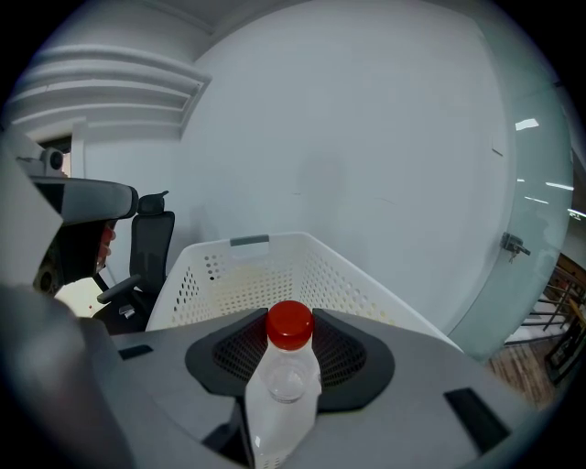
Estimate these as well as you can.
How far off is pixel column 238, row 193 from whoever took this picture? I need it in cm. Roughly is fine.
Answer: approx. 89 centimeters
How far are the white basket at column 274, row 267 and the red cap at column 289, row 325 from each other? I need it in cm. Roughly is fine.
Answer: approx. 22 centimeters
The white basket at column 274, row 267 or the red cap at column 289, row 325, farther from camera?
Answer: the white basket
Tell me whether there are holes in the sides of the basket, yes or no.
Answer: Yes, the basket's sides have many small holes.
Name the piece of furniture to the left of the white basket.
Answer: a black office chair
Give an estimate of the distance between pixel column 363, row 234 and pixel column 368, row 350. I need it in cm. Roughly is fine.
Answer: approx. 69 centimeters
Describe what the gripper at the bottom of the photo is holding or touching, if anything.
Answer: The gripper is holding a clear bottle with a red cap.
